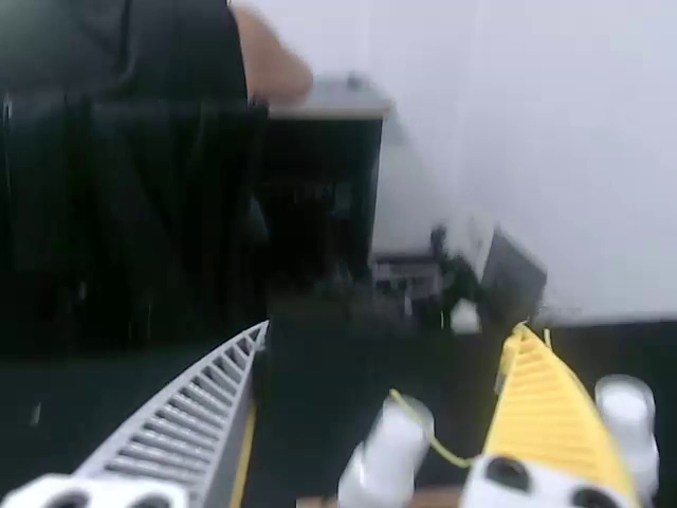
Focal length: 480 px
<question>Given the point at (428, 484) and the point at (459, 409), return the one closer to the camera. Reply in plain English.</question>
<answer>the point at (428, 484)</answer>
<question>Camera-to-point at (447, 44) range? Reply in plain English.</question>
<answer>Depth: 1.41 m.</answer>
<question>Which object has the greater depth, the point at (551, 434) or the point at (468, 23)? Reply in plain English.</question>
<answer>The point at (468, 23) is the farther one.</answer>
